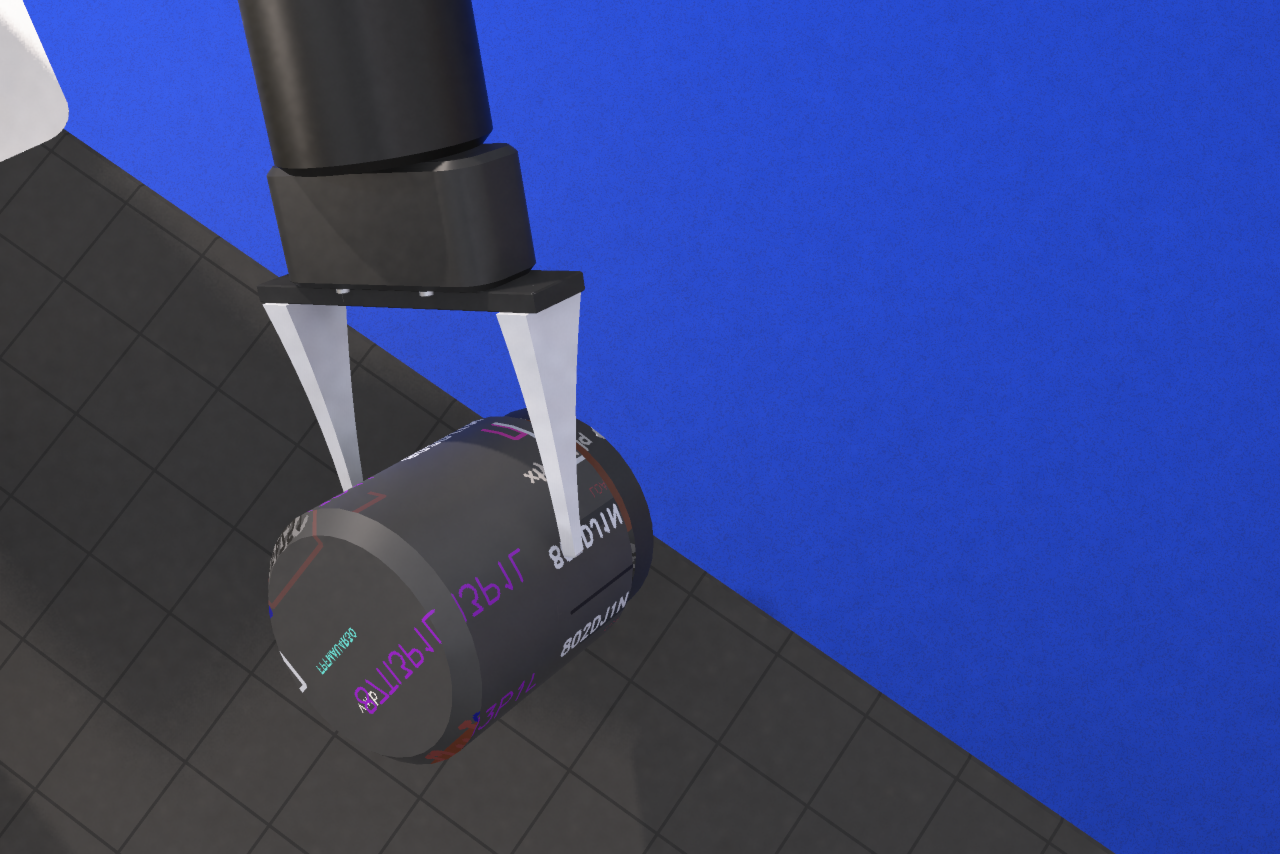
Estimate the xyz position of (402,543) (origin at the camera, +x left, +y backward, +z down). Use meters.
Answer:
(0.067, -0.400, 0.033)

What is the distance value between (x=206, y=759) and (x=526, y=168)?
94.3 centimetres

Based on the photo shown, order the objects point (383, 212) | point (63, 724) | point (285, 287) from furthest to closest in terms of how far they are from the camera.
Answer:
point (63, 724) → point (285, 287) → point (383, 212)

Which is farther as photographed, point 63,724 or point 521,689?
point 63,724

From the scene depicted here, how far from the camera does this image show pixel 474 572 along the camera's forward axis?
0.406 metres

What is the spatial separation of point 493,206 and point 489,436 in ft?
0.295

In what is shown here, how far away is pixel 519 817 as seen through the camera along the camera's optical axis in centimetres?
55.1

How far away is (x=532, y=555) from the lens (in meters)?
0.424

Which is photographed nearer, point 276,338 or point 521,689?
point 521,689

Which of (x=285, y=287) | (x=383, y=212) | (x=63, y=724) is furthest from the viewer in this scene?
(x=63, y=724)

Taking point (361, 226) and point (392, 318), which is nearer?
point (361, 226)

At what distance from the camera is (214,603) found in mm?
570

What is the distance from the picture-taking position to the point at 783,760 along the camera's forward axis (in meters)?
0.554

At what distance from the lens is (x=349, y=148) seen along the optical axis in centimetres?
38.3

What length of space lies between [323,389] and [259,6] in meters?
0.129

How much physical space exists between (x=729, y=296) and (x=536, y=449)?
3.111 feet

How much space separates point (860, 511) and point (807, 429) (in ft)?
0.305

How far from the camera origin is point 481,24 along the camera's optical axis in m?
1.448

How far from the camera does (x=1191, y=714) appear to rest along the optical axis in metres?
1.292

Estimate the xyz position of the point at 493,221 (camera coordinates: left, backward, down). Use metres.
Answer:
(0.041, -0.393, -0.057)

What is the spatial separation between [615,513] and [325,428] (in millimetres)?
100

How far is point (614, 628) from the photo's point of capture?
566 mm

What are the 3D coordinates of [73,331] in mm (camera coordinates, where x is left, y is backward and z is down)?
(239, -595, -40)
